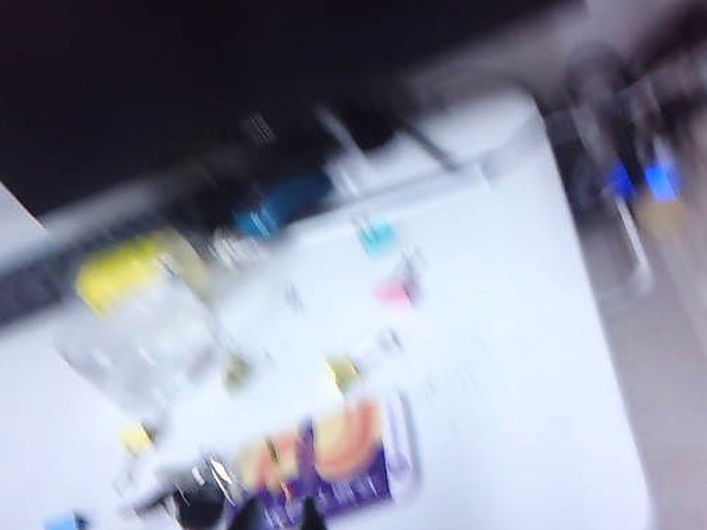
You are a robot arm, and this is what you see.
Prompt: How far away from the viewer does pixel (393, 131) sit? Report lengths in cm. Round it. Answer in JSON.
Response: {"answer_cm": 60}

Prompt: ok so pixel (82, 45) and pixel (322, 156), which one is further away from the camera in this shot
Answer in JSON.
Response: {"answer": "pixel (322, 156)"}

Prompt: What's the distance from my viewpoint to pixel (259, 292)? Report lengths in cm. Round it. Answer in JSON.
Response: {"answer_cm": 52}

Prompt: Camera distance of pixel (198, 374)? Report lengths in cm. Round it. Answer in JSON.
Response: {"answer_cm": 47}

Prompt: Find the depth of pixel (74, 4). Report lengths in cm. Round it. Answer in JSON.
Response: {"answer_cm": 48}

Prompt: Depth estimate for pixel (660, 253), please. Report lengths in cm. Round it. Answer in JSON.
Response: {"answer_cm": 44}

